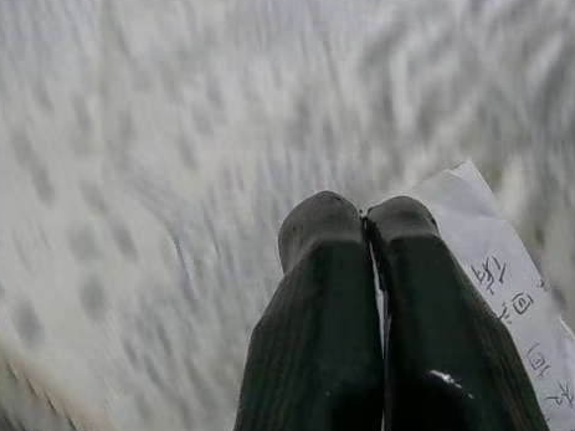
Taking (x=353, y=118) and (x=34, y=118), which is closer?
(x=34, y=118)

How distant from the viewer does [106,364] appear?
13.9 centimetres

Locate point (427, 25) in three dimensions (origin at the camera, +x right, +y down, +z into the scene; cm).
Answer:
(8.0, -10.8, 27.8)

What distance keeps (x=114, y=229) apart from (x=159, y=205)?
16 millimetres

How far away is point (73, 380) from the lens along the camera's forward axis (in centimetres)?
13.6

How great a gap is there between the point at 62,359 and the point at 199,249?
49 mm

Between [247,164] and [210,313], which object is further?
[247,164]

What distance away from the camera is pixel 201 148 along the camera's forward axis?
0.624 ft

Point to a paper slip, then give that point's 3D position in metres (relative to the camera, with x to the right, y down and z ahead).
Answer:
(540, 368), at (0.057, 0.034, 0.110)

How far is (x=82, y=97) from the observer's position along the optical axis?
0.628ft

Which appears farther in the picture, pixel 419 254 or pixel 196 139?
pixel 196 139

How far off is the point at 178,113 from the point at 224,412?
0.113m

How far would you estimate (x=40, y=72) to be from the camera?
194 millimetres

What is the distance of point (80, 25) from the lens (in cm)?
21.3

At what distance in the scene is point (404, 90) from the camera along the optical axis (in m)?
0.239

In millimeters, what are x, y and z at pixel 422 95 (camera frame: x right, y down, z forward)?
(66, -59, 241)

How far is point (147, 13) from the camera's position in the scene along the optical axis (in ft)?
0.745

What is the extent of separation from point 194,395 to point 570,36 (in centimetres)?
32.2
